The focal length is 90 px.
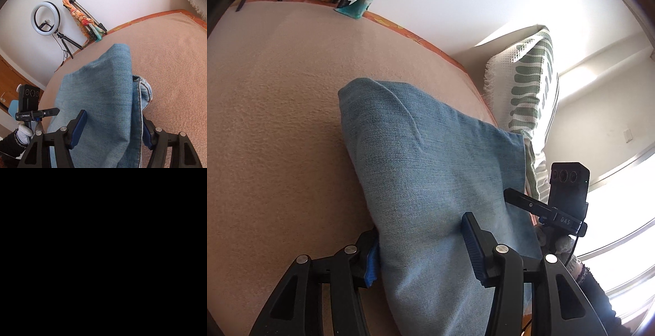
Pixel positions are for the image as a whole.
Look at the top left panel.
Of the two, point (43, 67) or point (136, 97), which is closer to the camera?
point (136, 97)

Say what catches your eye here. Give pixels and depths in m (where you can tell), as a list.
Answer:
- wooden door (4,76)
- colourful scarf (85,21): 0.349 m
- stitched hem (144,91): 0.088 m
- pants (103,97): 0.101 m
- small tripod (68,48)

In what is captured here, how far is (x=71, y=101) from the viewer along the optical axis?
0.550 ft

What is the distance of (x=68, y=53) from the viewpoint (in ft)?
2.38

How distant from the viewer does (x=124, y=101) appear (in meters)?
0.08

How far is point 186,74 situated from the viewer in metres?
0.10

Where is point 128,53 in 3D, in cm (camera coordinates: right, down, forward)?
(2.8, -3.5, 9.6)

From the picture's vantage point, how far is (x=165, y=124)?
0.09 m

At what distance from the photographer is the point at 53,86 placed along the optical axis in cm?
53.2

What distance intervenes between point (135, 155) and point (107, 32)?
551 mm

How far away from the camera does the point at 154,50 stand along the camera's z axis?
16.6 centimetres

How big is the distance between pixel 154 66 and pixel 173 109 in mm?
86

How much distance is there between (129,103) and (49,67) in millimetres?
1193

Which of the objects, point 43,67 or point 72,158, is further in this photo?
point 43,67

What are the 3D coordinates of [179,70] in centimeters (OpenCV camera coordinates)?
(12.3, -2.5, 10.9)

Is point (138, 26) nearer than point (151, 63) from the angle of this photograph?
No

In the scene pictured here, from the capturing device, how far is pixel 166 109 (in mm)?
95

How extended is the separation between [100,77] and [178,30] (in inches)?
9.68
